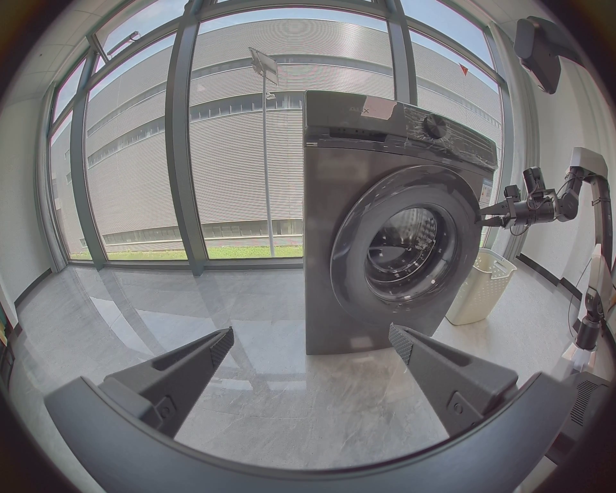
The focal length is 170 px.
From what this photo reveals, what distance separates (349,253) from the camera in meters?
0.399

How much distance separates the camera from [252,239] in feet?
3.948

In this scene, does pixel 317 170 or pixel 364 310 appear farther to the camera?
pixel 364 310

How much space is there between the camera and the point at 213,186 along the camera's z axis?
1.014 m

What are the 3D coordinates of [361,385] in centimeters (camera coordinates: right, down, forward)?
(19.7, 51.0, 47.9)

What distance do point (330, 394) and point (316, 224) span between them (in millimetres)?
577

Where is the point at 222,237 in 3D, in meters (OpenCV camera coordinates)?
(-0.637, -0.068, 1.176)

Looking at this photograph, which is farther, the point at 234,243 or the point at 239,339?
the point at 234,243

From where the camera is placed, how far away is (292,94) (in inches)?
31.44

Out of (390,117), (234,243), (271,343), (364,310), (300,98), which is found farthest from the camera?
(234,243)

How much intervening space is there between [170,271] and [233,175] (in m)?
0.958

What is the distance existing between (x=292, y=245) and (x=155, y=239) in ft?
3.932

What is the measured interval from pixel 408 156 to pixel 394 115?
0.305 ft

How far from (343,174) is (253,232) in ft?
3.190

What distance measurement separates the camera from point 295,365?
1.858 feet

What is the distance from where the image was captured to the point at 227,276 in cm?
112.5

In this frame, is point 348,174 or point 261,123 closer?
point 348,174

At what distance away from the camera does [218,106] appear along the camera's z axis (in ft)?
2.589

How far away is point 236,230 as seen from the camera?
45.72 inches

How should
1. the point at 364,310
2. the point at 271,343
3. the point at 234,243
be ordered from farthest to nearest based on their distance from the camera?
the point at 234,243 → the point at 271,343 → the point at 364,310

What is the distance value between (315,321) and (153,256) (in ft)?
5.239

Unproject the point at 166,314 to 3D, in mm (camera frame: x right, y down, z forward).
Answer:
(-808, 397, 737)

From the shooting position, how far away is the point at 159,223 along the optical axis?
1.060 metres
